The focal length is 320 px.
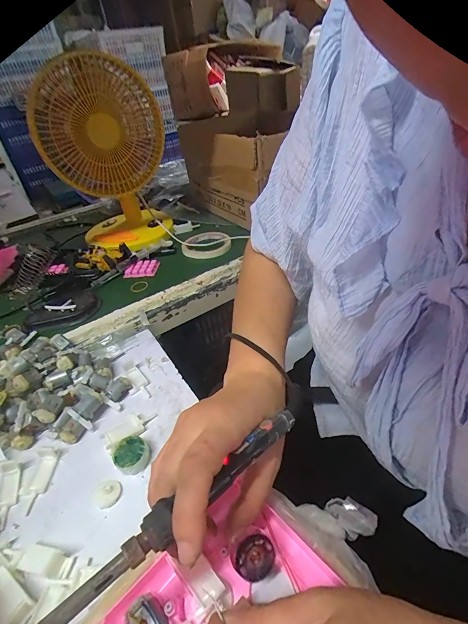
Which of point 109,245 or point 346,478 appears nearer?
point 346,478

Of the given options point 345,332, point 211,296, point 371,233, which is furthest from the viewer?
point 211,296

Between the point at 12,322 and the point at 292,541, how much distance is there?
1.717ft

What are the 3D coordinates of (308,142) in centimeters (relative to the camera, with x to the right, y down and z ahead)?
(6.4, -14.6, 27.7)

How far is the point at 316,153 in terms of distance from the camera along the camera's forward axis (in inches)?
9.87

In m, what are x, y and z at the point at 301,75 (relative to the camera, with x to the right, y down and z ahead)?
(0.261, -0.914, 1.245)

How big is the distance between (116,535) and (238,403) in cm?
16.9

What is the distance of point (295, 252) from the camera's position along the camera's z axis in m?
0.334

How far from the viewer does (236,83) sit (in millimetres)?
1243

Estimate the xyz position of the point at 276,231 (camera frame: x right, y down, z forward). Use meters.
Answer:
(0.046, -0.087, 0.347)

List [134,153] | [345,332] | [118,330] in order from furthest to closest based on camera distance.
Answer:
1. [134,153]
2. [118,330]
3. [345,332]

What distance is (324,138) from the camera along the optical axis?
0.243 metres

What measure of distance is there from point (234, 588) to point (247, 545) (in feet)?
0.082

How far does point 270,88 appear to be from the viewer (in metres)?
1.246

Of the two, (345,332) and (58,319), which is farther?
(58,319)

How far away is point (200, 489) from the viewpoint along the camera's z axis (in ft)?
0.553

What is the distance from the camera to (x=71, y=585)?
244mm

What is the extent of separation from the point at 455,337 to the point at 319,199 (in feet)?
0.470

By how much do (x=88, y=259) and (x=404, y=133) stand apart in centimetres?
59.0

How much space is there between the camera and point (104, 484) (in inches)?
11.86

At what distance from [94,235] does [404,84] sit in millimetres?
652

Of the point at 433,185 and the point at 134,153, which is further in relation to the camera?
the point at 134,153

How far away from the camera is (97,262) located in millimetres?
618
